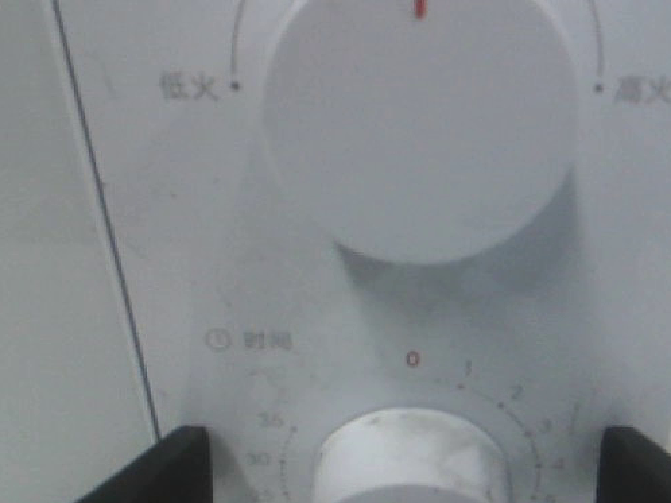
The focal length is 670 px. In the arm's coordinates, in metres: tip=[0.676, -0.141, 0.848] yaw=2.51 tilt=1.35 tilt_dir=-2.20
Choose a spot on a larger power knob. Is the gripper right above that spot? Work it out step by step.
Larger power knob: pixel (419, 128)
Spot straight below the gripper: (408, 473)
Offset right in the image ≈ -0.001 m
Offset up in the image ≈ -0.008 m (measured in the arm's xy plane; from this camera angle, the point appears above the landing spot)
Image right, in the arm's axes = (cos(yaw), sin(yaw)) = (cos(2.51), sin(2.51)) = (-0.807, 0.590)
Image up, in the arm's axes = (-sin(yaw), cos(yaw)) = (-0.590, -0.807)
Move = offset right · image right + offset up · image up = -0.001 · (-0.807, 0.590) + (-0.008) · (-0.590, -0.807) = (0.006, 0.006) m
Goal = tip + move = (0.676, -0.141) + (0.006, 0.006) = (0.682, -0.135) m
Length of the move = √(0.006² + 0.006²) = 0.008 m
Lined up (within 0.02 m)? 0.008 < 0.02, so yes
